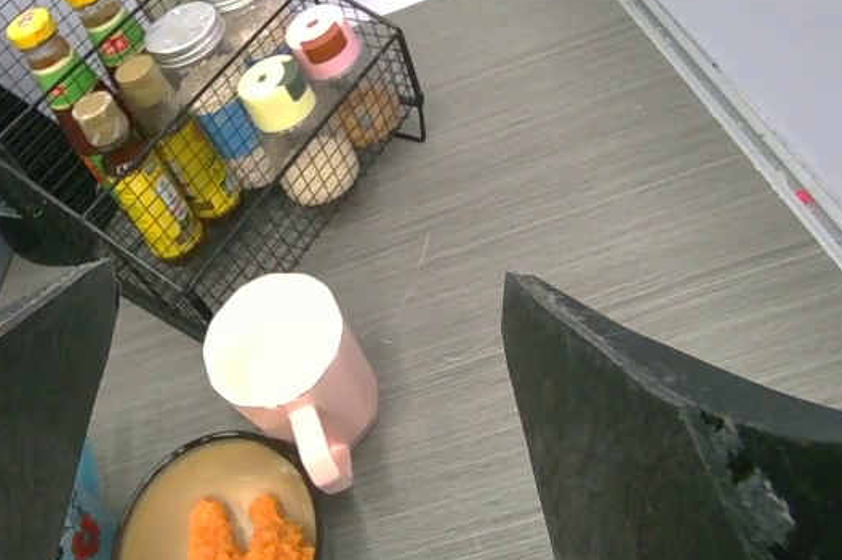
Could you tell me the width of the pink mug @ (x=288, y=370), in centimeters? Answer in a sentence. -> The pink mug @ (x=288, y=370) is roughly 7.1 cm across.
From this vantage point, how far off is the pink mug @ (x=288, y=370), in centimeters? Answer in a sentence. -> The pink mug @ (x=288, y=370) appears at a camera distance of 36.7 cm.
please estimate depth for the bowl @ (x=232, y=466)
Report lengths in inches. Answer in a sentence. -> From where the picture was taken, the bowl @ (x=232, y=466) is about 16.4 in away.
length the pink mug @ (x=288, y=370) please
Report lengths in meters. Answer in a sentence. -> The length of the pink mug @ (x=288, y=370) is about 0.114 m.
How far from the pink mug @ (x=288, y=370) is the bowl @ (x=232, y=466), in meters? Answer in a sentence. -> The segment joining the bowl @ (x=232, y=466) and the pink mug @ (x=288, y=370) has a length of 0.093 m.
